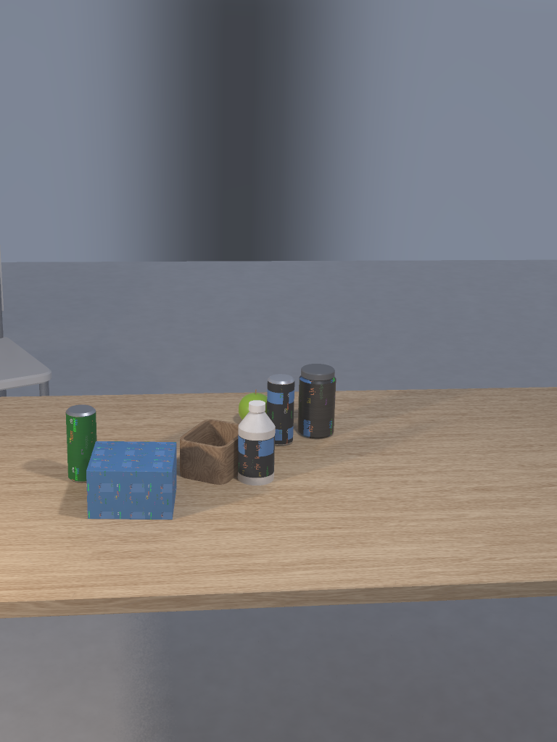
The bottle at [256, 446] is how far from the camera? -> about 2.07 m
The box at [132, 480] is how far from the camera? -> about 1.93 m
The can at [281, 406] is how far from the camera? -> about 2.25 m
Point [214, 464] is how far from the camera? -> about 2.09 m
Point [428, 360] is how far from the camera? -> about 5.01 m
Point [112, 433] is how far from the camera? -> about 2.32 m
Please report how much more distance separates the camera from point [375, 369] than from point [209, 474]. -> about 2.79 m
Please tell me the depth of point [328, 369] as seen from the camera. -> about 2.30 m
